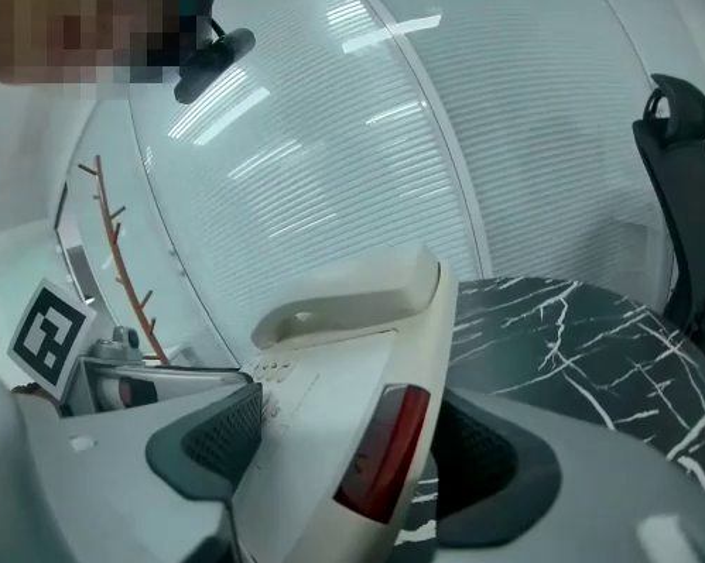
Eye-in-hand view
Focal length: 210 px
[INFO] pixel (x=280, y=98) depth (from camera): 20.4 inches
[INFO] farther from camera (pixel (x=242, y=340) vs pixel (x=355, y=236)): pixel (x=242, y=340)
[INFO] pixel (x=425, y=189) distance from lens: 21.7 inches
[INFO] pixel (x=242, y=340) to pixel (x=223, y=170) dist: 27.8 inches
